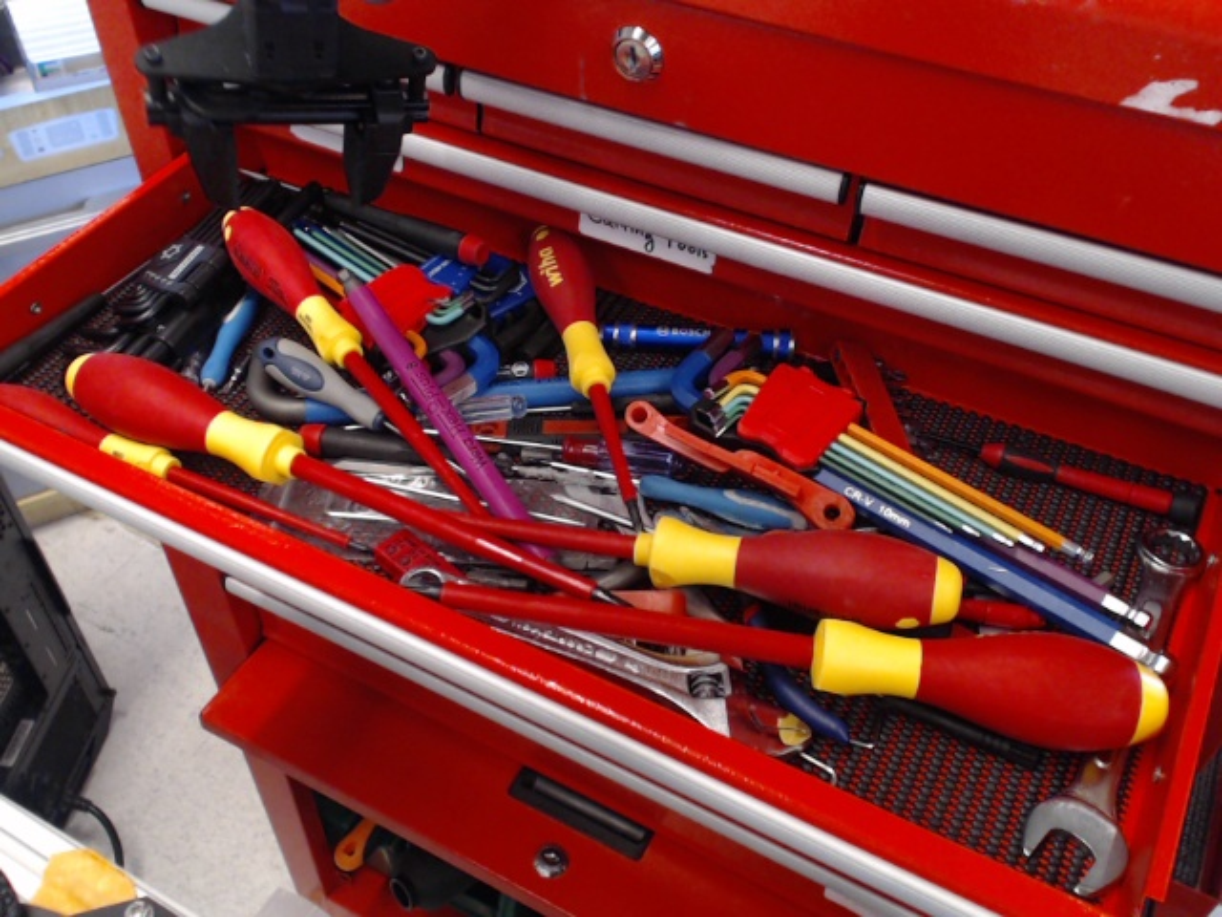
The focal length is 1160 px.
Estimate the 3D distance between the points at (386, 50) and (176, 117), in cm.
7.9
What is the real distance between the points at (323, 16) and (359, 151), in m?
0.072
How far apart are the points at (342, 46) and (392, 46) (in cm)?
1.8
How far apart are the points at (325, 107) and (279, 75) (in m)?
0.028
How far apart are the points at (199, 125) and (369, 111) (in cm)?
6.1
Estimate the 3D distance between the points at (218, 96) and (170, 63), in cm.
2.4
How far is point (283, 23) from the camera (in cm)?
38.5
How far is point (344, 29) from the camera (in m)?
0.426
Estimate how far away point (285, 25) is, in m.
0.386
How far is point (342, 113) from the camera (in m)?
0.435
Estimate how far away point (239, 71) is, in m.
0.405
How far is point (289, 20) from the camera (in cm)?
38.4
